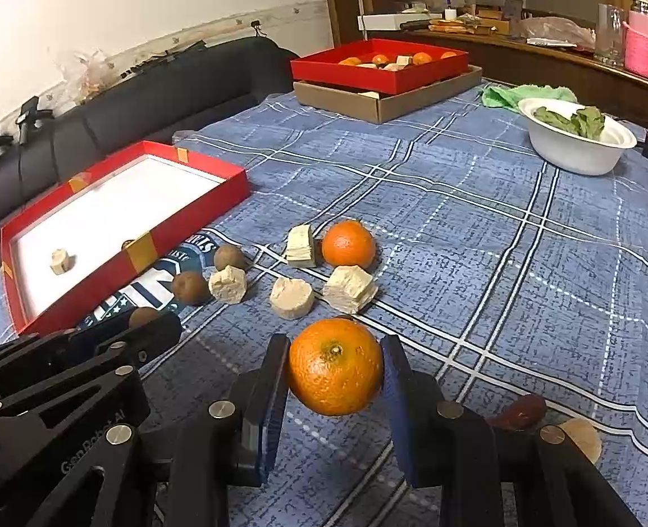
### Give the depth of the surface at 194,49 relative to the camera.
The depth is 114.0 cm.

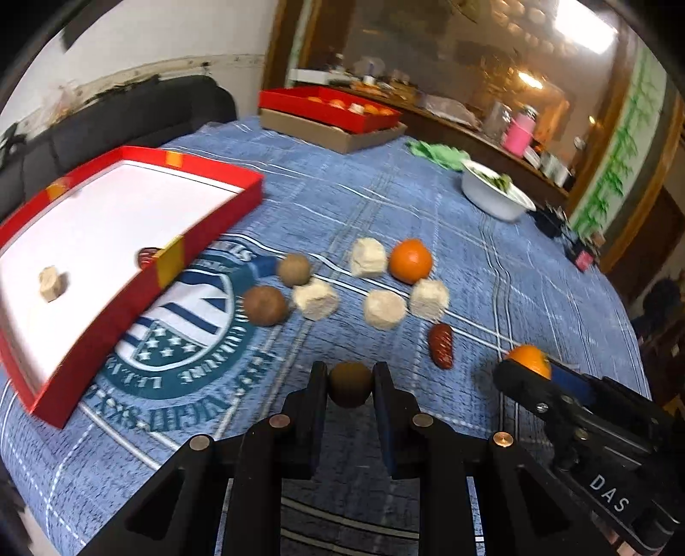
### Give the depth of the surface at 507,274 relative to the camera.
The depth is 25.5 cm.

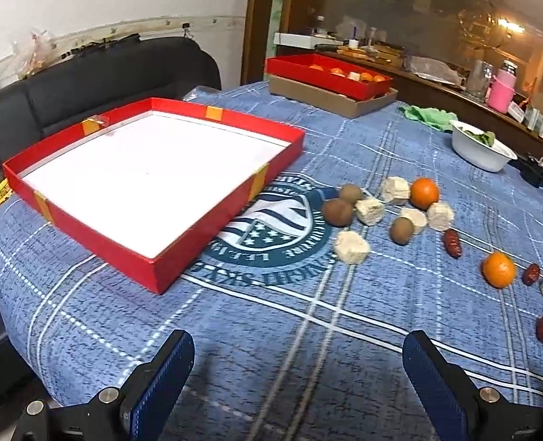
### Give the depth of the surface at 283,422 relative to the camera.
The depth is 10.9 cm.

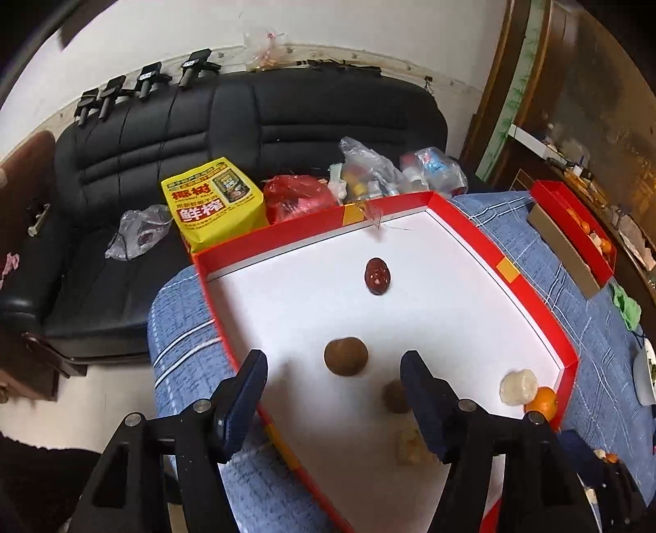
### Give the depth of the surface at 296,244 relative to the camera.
The depth is 19.7 cm.

